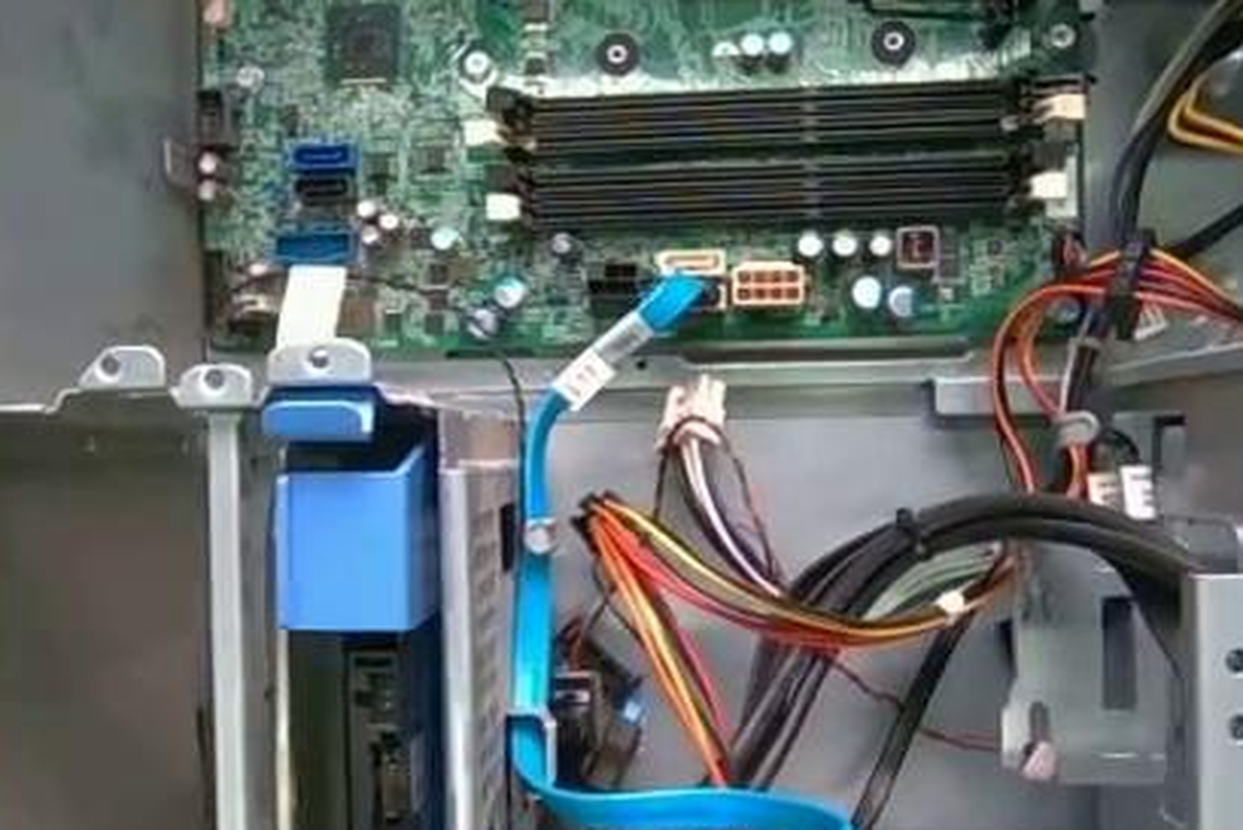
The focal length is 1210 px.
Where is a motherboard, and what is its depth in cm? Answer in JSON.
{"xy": [600, 1], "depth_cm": 33.7}
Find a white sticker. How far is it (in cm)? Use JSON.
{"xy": [594, 372], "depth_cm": 28.8}
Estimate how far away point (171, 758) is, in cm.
32.5
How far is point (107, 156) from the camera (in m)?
0.298
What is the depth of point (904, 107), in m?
0.323
